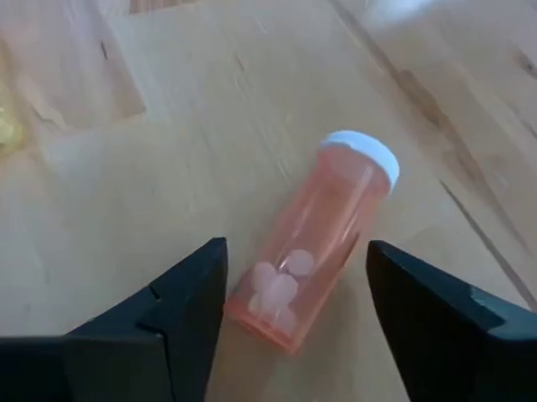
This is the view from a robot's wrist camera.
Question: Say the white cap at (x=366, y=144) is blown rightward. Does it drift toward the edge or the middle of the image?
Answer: the edge

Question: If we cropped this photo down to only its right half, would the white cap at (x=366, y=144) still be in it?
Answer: yes

